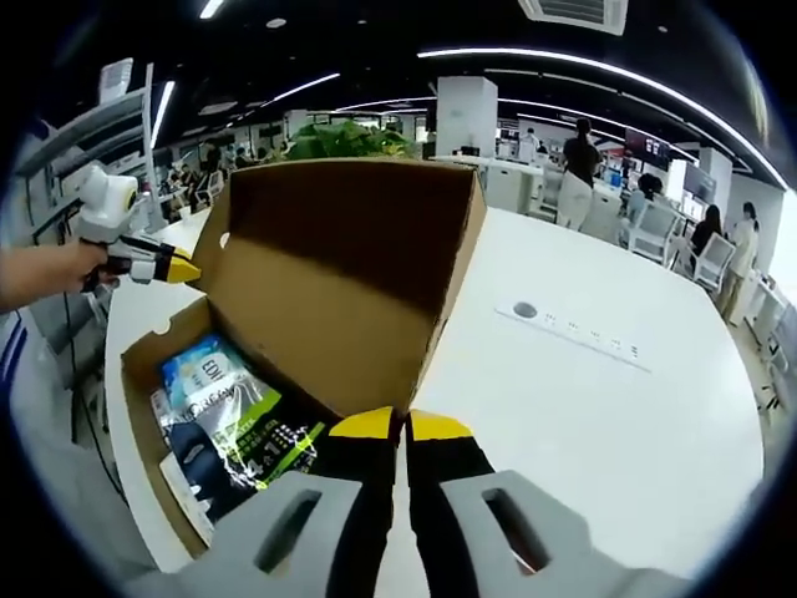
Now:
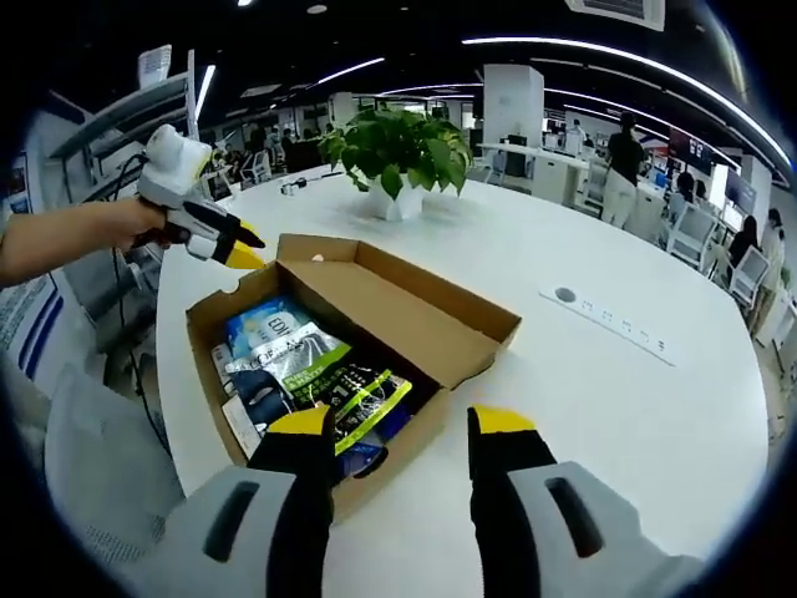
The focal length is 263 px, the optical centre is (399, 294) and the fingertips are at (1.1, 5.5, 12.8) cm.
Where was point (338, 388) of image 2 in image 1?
[269, 445]
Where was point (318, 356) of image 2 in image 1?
[248, 407]
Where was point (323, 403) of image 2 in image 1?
[255, 462]
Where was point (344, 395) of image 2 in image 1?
[276, 453]
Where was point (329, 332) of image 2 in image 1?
[260, 377]
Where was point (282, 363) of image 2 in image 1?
[213, 414]
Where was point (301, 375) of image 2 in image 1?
[232, 430]
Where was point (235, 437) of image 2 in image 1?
[176, 500]
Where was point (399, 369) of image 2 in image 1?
[329, 421]
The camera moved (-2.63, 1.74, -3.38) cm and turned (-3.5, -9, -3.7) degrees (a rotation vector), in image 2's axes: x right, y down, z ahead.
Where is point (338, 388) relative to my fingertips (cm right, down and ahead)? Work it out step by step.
Match in image 1: (269, 445)
Lens distortion: too large to triangulate
Depth by eye: about 20.4 cm
Right of the camera: about -5.1 cm
Down from the camera: about 7.8 cm
From the fingertips = (right, down, depth) - fingertips = (-5.1, 7.8, 20.4) - (1.1, 5.5, 12.8) = (-6.2, 2.3, 7.6) cm
Between the fingers? no
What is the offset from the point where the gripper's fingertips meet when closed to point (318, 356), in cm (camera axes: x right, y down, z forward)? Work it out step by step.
Match in image 1: (248, 407)
Lens distortion: too large to triangulate
Depth by eye: about 24.1 cm
Right of the camera: about -7.9 cm
Down from the camera: about 6.0 cm
From the fingertips = (right, down, depth) - fingertips = (-7.9, 6.0, 24.1) - (1.1, 5.5, 12.8) = (-9.0, 0.5, 11.3) cm
Between the fingers? no
